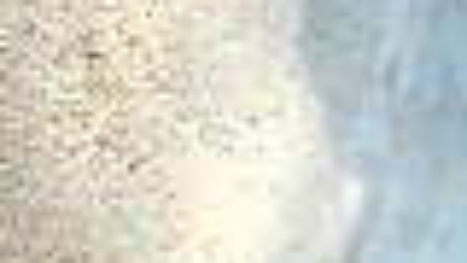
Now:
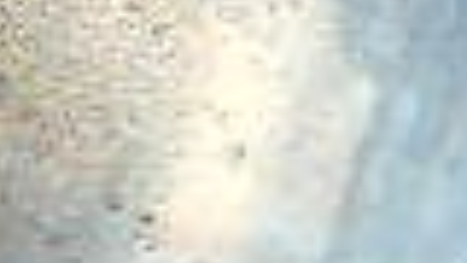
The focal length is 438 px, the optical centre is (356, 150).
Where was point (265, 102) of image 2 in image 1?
[255, 222]
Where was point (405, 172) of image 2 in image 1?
[395, 260]
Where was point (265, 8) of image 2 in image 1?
[249, 124]
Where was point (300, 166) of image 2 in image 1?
out of view
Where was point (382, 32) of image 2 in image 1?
[369, 128]
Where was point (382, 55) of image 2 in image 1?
[370, 152]
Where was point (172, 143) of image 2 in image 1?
out of view
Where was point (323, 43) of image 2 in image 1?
[311, 151]
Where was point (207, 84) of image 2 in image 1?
[192, 215]
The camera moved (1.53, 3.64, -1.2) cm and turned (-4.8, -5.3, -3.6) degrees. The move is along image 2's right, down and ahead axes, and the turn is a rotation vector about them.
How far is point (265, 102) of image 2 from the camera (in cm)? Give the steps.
Same point in image 1: (255, 222)
Lens distortion: small
With the camera's turn undone = (255, 222) rotated by (4.8, 5.3, 3.6) degrees = (295, 179)
Shift in y = 179 - 102 = 77 px
Pixels from centre = 179 - 150 = 29 px
Depth = (focal length * move down - pixels from centre * move ahead) / shift = (438 * 3.64 - 29 * (-1.2)) / 77 = (1594.32 - (-34.8)) / 77 = 1629.12 / 77 = 21.2 cm
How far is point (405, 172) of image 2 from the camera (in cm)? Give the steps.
Same point in image 1: (395, 260)
Lens distortion: small
With the camera's turn undone = (395, 260) rotated by (4.8, 5.3, 3.6) degrees = (429, 226)
Shift in y = 226 - 172 = 54 px
Pixels from centre = 226 - 150 = 76 px
Depth = (focal length * move down - pixels from centre * move ahead) / shift = (438 * 3.64 - 76 * (-1.2)) / 54 = (1594.32 - (-91.2)) / 54 = 1685.52 / 54 = 31.2 cm
